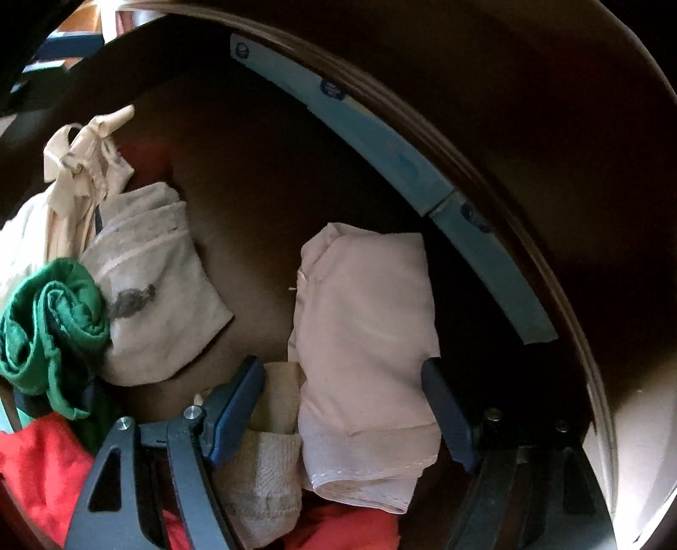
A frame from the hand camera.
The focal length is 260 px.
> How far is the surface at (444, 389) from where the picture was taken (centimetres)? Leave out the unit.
8.6
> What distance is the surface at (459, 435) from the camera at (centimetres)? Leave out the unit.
6.6
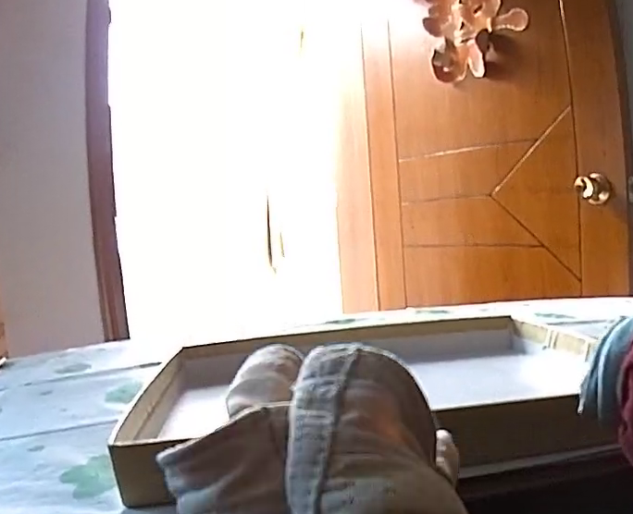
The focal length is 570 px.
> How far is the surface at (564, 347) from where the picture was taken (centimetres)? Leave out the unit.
34.6
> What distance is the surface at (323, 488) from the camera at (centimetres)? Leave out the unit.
8.6
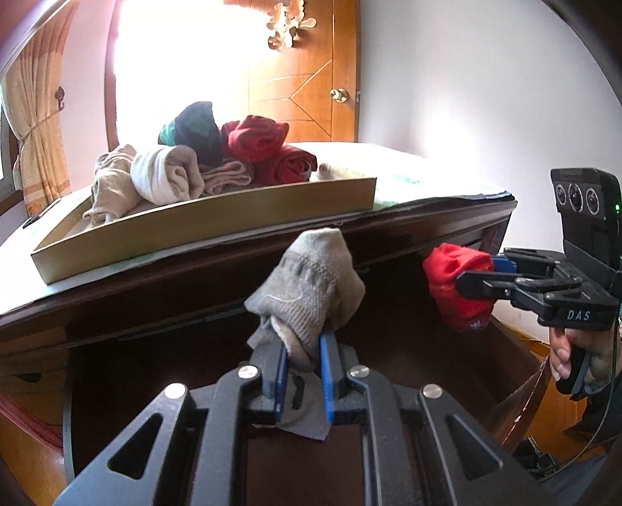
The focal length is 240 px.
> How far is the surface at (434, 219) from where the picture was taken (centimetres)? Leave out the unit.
19.7
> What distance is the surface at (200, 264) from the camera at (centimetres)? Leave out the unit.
11.8
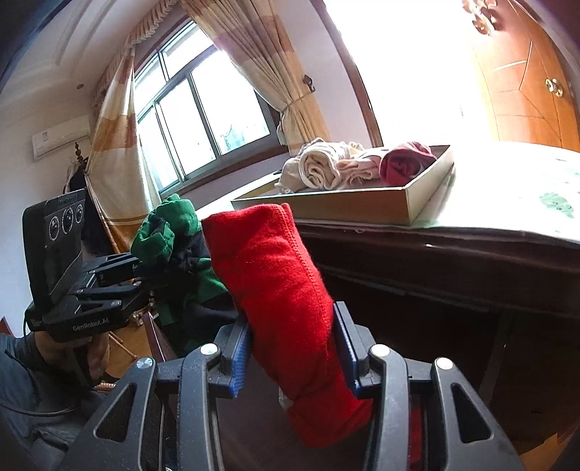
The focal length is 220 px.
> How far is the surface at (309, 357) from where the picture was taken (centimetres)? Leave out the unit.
8.7
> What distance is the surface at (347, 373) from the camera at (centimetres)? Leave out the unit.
7.5
